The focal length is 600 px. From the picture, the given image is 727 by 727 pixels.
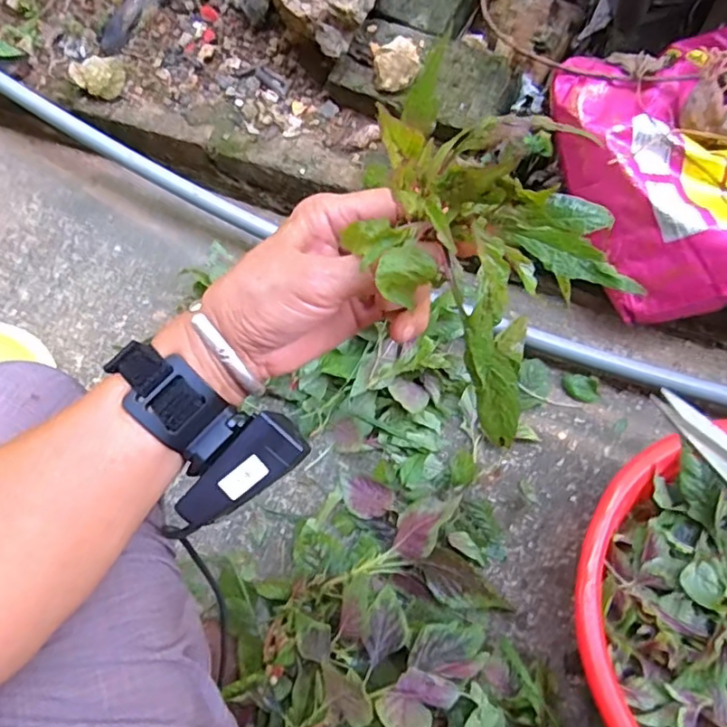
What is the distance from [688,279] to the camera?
2.028 ft

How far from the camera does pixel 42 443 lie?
0.902 feet

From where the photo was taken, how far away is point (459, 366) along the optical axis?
0.693 metres

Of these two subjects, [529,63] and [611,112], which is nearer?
[611,112]

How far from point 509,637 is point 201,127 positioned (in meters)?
0.731

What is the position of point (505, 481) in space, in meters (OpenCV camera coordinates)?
(0.158, 0.132, 0.671)

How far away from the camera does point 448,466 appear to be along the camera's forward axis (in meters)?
0.677

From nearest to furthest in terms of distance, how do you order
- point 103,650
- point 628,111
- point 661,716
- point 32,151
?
1. point 103,650
2. point 661,716
3. point 628,111
4. point 32,151

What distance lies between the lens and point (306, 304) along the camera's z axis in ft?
0.936

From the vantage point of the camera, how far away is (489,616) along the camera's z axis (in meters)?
0.611

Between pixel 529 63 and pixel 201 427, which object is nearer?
pixel 201 427

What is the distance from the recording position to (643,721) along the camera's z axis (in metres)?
0.491

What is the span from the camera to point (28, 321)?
2.672 ft

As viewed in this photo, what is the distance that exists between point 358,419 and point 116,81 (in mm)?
586

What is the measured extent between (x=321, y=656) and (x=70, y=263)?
2.074 ft

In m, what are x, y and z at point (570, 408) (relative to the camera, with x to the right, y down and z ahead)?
(0.240, 0.052, 0.700)

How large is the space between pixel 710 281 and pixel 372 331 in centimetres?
35.4

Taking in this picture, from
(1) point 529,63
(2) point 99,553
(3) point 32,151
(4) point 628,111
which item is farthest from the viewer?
(3) point 32,151

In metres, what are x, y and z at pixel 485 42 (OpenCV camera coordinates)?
(0.160, -0.421, 0.790)

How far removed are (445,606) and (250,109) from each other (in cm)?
66.8

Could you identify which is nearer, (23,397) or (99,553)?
(99,553)

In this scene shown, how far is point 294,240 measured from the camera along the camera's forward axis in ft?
0.980

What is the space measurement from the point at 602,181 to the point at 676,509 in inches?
13.26
